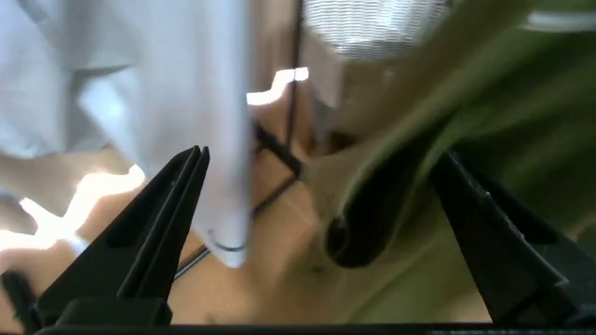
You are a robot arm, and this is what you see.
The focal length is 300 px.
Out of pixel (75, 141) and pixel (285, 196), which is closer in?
pixel (75, 141)

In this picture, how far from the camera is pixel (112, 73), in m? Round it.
approx. 0.34m

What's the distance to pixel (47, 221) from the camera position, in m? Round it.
approx. 0.75m

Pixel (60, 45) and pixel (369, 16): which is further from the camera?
pixel (369, 16)

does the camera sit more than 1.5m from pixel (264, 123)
no

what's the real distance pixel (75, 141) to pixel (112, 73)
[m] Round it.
approx. 0.19m

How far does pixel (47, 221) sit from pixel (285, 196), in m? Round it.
approx. 0.60m

